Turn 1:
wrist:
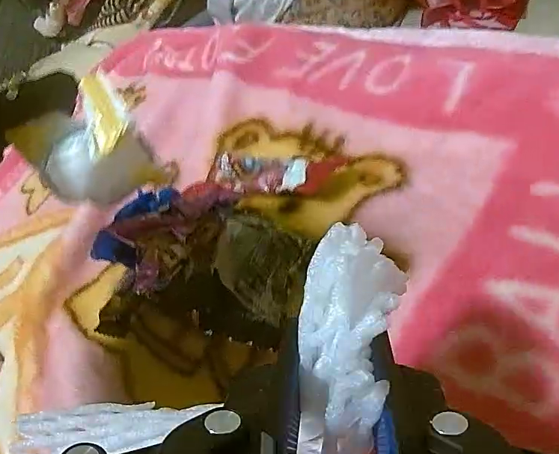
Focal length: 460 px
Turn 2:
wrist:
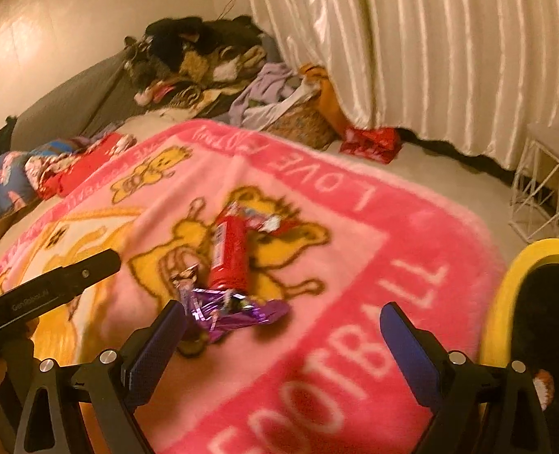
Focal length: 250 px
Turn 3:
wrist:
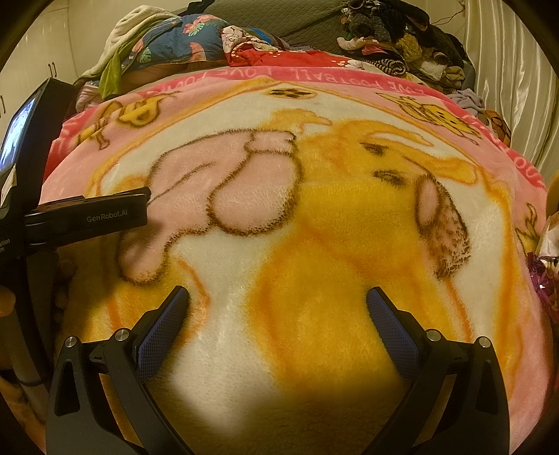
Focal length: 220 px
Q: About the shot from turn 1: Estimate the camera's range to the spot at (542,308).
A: 6.0 inches
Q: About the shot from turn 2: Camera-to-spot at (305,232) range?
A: 10.5 inches
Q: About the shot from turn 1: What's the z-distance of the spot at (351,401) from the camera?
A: 3.7 inches
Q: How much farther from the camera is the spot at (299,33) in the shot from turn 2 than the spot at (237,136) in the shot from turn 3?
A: 43.2 inches
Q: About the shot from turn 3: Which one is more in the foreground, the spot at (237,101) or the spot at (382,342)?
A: The spot at (382,342)
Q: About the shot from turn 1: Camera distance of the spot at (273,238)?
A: 8.5 inches
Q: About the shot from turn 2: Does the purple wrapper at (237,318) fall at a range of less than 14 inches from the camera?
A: Yes
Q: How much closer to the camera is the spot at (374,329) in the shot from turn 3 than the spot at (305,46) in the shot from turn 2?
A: 49.9 inches
